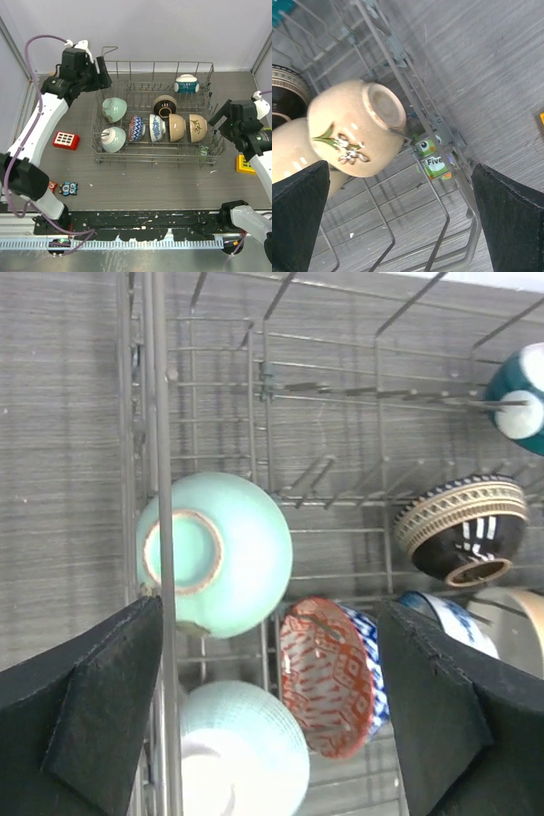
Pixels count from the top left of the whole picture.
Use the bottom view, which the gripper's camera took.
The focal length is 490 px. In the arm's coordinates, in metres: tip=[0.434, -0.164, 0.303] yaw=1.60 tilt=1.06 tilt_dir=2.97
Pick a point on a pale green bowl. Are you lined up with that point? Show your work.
Pale green bowl: pixel (215, 553)
Spot straight below the gripper: (180, 615)
Error right in the image ≈ 0.017 m
Error up in the image ≈ 0.038 m
Image right, in the arm's axes = (cos(yaw), sin(yaw)) = (cos(1.60), sin(1.60)) = (-0.029, 1.000)
Image up, in the arm's axes = (-sin(yaw), cos(yaw)) = (-1.000, -0.029)
Move = error right * image right + error up * image up = 0.017 * (-0.029, 1.000) + 0.038 * (-1.000, -0.029) = (-0.038, 0.016) m
Target = tip + move = (0.434, -0.164) + (-0.038, 0.016) = (0.396, -0.148) m
Length of the move = sqrt((-0.038)^2 + 0.016^2) = 0.041 m
Lined up (within 0.02 m)? 0.041 >= 0.02, so no
